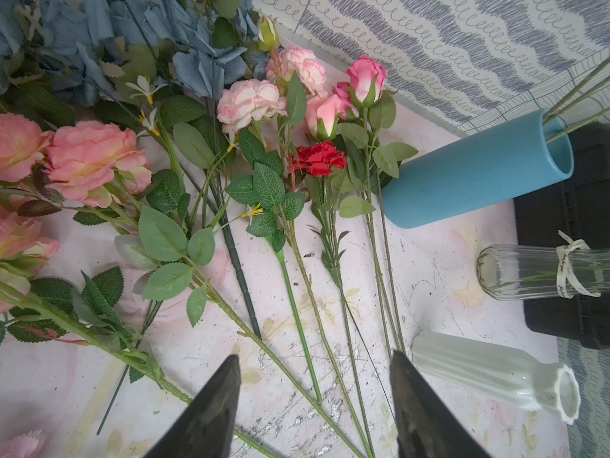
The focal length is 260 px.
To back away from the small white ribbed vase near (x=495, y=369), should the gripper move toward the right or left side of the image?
left
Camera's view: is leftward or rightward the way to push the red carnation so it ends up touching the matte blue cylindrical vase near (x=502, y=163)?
rightward
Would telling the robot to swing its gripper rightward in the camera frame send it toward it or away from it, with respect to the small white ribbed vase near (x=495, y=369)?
toward it
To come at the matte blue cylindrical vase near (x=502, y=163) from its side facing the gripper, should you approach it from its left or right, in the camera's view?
left
